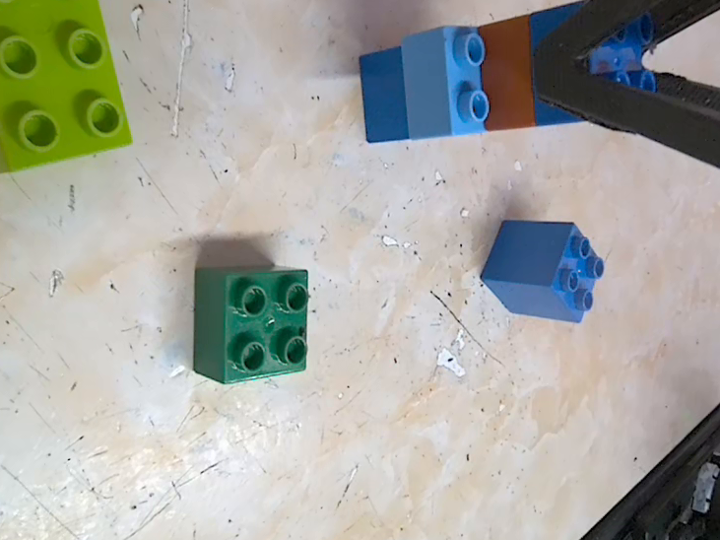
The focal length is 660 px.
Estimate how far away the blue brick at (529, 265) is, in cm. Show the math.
Actual size: about 5.1 cm
Edges: (487, 260), (600, 276)
Apparent size = sqrt((600 - 487)^2 + (276 - 260)^2) = 114 px
Distance = focal length * actual size / apparent size = 660 * 5.1 / 114 = 29.5 cm
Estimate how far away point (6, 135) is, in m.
0.155
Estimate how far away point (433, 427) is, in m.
0.294
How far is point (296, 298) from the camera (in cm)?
21.4
